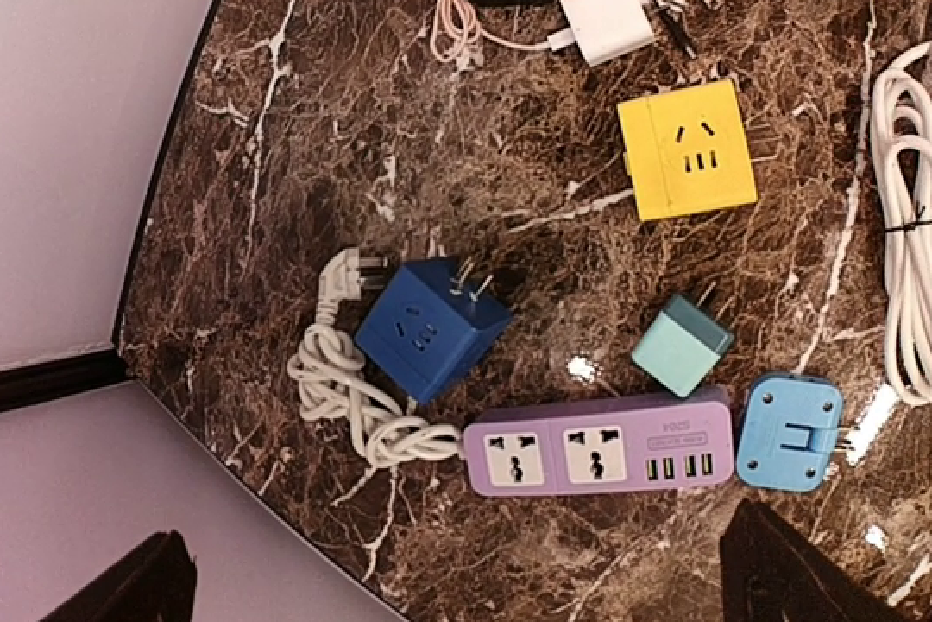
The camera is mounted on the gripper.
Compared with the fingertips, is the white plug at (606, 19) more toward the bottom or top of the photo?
Top.
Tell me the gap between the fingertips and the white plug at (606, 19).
29.1 cm.
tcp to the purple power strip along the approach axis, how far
17.1 cm.
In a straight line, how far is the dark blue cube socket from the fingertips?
23.2 cm.
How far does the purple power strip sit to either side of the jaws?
Right 11.5 cm.
